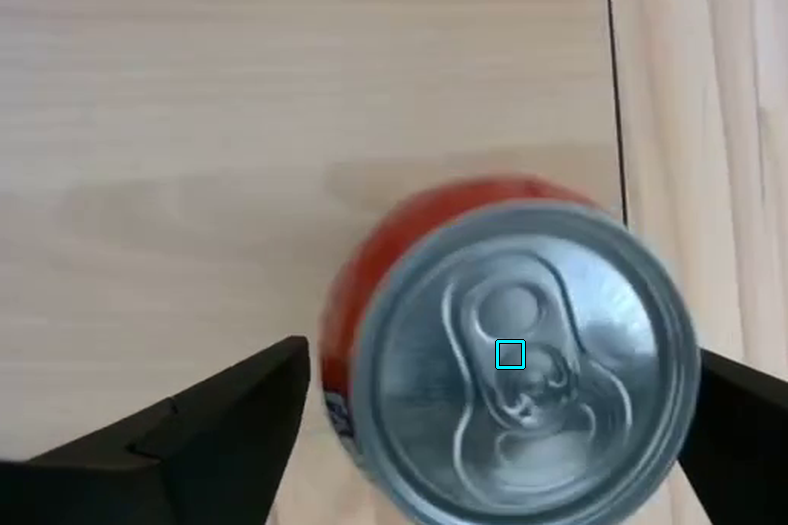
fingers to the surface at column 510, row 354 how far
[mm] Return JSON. {"estimate_mm": 29}
